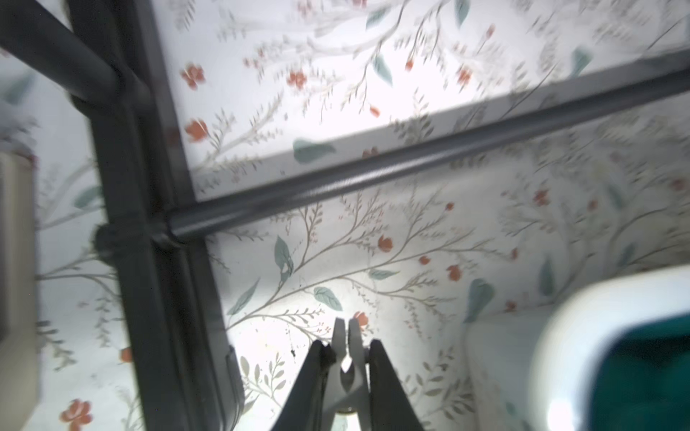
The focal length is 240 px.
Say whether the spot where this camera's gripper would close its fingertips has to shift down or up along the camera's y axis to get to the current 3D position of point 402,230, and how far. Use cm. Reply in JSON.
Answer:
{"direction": "up", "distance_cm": 4.0}

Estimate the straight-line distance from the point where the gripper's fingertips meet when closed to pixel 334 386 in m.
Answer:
0.014

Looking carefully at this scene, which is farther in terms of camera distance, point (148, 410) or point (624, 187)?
point (624, 187)

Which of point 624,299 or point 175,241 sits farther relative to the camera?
point 175,241

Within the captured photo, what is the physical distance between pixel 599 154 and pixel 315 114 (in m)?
0.246

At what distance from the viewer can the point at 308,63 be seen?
0.188 m

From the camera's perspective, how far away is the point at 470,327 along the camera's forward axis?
17.6 centimetres

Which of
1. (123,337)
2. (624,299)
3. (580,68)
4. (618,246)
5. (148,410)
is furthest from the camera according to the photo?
(580,68)

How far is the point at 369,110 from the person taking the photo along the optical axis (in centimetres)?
18.9

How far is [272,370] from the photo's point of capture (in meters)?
0.157

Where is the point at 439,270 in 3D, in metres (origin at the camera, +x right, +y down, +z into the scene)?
(0.070, 0.038, 0.179)

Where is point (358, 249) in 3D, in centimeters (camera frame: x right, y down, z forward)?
(1.0, 2.3, 17.4)

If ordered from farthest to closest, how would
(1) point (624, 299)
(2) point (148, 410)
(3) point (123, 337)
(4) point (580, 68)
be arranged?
(4) point (580, 68)
(3) point (123, 337)
(2) point (148, 410)
(1) point (624, 299)

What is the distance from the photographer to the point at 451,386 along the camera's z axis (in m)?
0.169

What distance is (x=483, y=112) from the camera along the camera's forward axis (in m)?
0.202

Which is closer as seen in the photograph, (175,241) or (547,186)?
(175,241)

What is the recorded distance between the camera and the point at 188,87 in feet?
0.572

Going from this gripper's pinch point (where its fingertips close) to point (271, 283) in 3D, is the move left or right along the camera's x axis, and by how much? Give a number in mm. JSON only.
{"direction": "left", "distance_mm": 50}

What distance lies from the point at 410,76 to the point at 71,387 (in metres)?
0.300

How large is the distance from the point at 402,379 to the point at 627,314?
12.8 cm

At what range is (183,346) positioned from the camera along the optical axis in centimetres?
12.3

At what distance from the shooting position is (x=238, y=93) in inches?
7.02

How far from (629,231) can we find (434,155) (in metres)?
0.196

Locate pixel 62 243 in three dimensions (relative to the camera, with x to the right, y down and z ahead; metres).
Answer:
(-0.178, 0.017, 0.152)

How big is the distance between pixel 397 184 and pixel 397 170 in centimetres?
3.5

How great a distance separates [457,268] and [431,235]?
0.030m

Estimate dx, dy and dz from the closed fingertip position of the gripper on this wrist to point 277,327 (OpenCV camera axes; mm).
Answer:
(-45, 19, 65)
